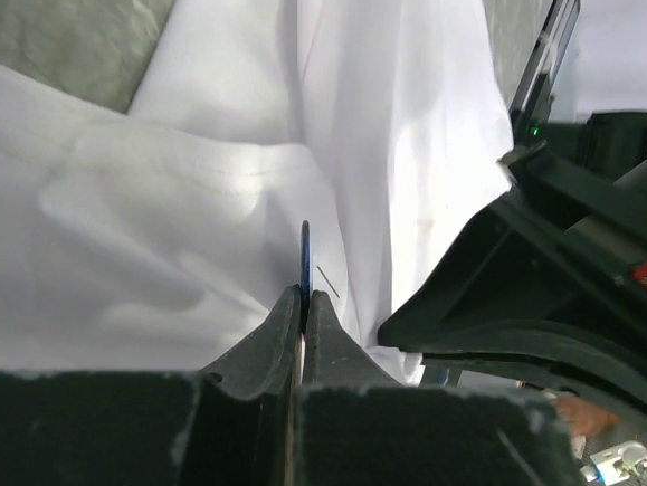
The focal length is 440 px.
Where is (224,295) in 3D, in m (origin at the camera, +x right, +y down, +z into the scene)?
(-0.044, 0.023, 0.192)

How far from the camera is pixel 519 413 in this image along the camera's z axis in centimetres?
3.2

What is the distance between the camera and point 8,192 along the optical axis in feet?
0.418

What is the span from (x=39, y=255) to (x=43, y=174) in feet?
0.082

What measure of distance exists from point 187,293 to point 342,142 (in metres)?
0.120

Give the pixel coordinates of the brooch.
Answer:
(304, 250)

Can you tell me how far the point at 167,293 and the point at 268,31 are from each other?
11.9cm

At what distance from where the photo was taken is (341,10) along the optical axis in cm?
20.5

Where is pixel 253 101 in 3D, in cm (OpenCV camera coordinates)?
(-3.0, -6.1, 19.0)

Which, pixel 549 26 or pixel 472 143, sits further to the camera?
pixel 549 26

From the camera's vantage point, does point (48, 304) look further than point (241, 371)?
Yes

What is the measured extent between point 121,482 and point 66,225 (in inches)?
5.26

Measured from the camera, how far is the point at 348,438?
0.031 meters

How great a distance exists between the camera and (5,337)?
13.0 centimetres

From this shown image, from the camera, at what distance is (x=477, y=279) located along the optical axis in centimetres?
16.9

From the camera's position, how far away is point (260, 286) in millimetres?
207

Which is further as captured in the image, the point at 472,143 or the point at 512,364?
the point at 472,143

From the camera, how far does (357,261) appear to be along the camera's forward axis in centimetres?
27.8
